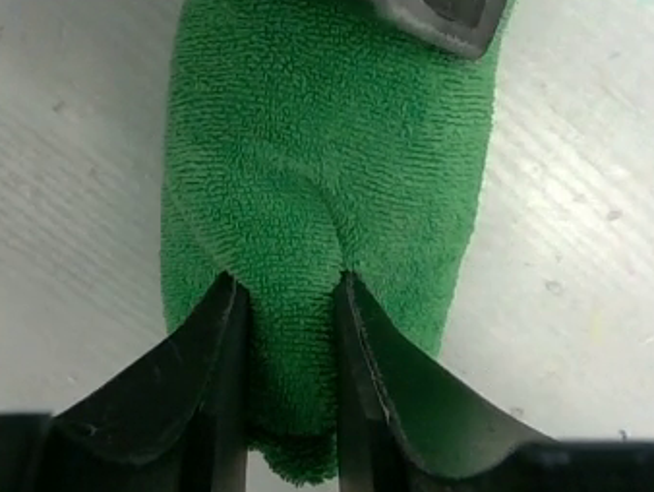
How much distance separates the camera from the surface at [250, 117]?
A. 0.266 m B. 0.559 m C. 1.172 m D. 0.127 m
D. 0.127 m
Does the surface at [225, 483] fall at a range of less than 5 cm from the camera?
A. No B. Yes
A. No
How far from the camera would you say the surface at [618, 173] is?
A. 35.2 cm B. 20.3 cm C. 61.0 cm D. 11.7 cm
B. 20.3 cm
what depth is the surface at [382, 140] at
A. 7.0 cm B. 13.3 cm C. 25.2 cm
B. 13.3 cm
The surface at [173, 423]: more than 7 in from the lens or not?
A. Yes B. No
B. No
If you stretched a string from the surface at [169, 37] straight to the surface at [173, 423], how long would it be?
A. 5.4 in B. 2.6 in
A. 5.4 in
